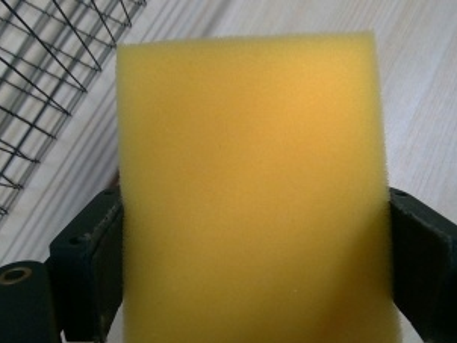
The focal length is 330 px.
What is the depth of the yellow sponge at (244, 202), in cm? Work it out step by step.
Physical size ≈ 6.5 cm
Endpoints: (126, 207), (386, 197)
Size in the image = √((386 − 126)² + (207 − 197)²) = 260 px
Distance from the camera = focal length × physical size / size in the image = 330 × 6.5 / 260 = 8.2 cm
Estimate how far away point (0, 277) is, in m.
0.063
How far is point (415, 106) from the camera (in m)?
0.162
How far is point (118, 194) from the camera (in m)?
0.087
